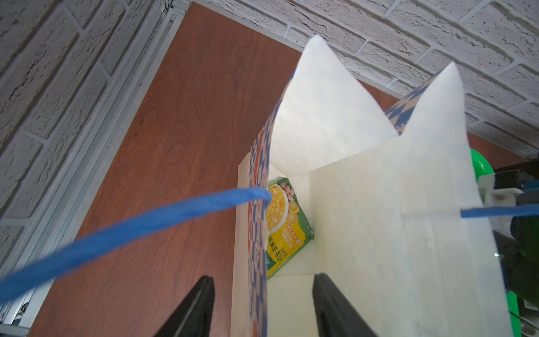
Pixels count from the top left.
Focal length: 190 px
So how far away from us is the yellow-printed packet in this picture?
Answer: 13.0 in
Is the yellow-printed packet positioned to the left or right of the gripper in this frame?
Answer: right
